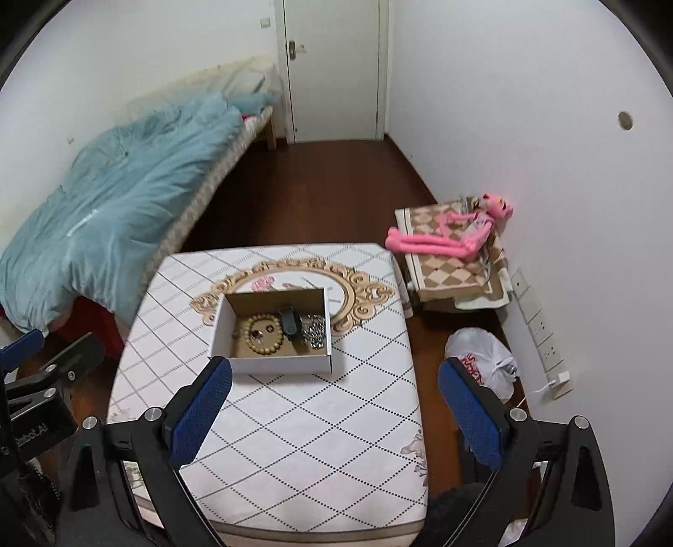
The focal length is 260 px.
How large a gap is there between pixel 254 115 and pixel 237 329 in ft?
5.492

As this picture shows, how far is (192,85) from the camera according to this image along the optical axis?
149.3 centimetres

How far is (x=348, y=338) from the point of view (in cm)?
43.7

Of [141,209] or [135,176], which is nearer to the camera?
[141,209]

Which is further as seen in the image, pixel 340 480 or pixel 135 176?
pixel 135 176

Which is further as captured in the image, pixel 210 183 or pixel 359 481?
pixel 210 183

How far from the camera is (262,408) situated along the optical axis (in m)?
0.359

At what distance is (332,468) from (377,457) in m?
0.066

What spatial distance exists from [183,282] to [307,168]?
62.88 inches

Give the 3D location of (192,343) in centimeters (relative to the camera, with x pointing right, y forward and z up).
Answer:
(-26.8, 42.9, -10.9)

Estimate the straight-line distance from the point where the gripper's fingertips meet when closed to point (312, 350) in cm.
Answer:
30.4

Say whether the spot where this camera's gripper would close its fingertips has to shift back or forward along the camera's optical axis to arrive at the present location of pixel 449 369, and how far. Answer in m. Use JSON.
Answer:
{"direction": "back", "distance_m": 0.028}

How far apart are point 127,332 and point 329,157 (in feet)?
6.441

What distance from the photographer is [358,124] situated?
2.120m

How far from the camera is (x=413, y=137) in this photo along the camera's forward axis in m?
1.569

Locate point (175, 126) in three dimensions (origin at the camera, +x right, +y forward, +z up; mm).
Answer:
(-1098, 1290, 1101)

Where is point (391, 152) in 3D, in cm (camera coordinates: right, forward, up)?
(50.1, 202.6, 116.7)

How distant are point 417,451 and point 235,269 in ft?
1.637

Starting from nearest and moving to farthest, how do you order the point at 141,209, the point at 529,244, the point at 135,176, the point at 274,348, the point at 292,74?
the point at 274,348
the point at 141,209
the point at 529,244
the point at 135,176
the point at 292,74

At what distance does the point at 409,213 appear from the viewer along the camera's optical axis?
1052mm

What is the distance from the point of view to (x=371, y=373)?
396mm

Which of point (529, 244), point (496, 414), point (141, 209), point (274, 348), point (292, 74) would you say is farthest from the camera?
point (292, 74)

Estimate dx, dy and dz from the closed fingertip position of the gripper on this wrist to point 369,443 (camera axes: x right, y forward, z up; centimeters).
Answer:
(5.0, 19.5, -19.0)

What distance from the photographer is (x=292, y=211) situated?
4.797 feet

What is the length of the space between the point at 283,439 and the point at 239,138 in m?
1.409

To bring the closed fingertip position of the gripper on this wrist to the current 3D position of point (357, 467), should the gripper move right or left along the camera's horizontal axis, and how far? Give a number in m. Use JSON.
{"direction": "right", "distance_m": 0.031}

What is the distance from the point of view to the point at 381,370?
1.305 feet
